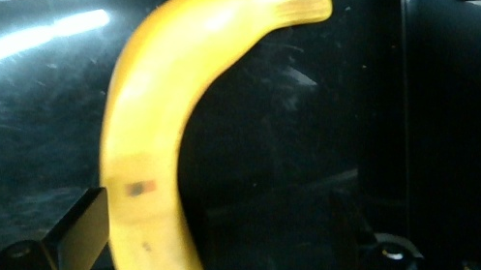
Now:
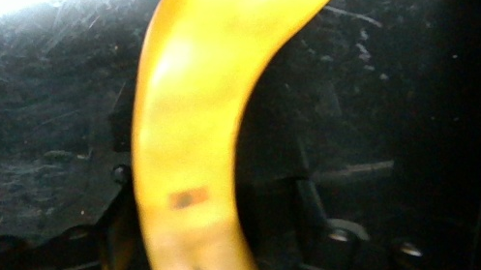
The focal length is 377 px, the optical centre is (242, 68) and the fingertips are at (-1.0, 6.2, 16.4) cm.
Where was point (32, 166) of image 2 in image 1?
[47, 195]
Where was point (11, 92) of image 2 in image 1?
[24, 138]
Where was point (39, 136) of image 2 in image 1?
[50, 170]
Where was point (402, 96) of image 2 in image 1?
[329, 102]
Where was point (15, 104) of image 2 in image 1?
[28, 146]
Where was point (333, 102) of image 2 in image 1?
[276, 113]
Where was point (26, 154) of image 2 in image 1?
[41, 186]
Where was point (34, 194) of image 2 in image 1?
[50, 217]
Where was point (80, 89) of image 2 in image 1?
[79, 129]
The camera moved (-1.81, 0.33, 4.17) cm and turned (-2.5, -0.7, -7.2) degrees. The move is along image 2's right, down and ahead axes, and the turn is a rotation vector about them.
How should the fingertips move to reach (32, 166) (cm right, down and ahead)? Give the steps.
In image 1: (47, 195)
Lens distortion: small
Without the rotation = (47, 195) rotated by (2.5, 0.7, 7.2) degrees = (42, 152)
Parallax in y = 152 - 166 = -14 px
Pixels from centre = 152 - 68 = 84 px
Depth = (focal length * move down - pixels from centre * move ahead) / parallax = (377 * 0.33 - 84 * 4.17) / (-14) = (124.41 - 350.28) / (-14) = -225.87 / (-14) = 16.1 cm
Right of the camera ~ -9.1 cm
Down from the camera ~ 4.3 cm
Offset = (right, down, depth) - fingertips = (-9.1, 4.3, 16.1) - (-1.0, 6.2, 16.4) = (-8.1, -1.9, -0.3) cm
Would closing now pinch that exact spot? no
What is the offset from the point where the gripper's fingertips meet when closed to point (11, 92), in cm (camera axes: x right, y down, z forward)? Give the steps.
In image 1: (24, 138)
Lens distortion: small, but the parallax is too slight for a reliable depth
Estimated depth ~ 14.7 cm
Right of the camera = (x - centre x) * depth / focal length = (11 - 242) * 14.7 / 377 = -9.0 cm
Down from the camera = (y - centre y) * depth / focal length = (92 - 68) * 14.7 / 377 = 0.9 cm
Offset = (right, down, depth) - fingertips = (-9.0, 0.9, 14.7) - (-1.0, 6.2, 16.4) = (-8.0, -5.3, -1.7) cm
Would closing now pinch that exact spot? no
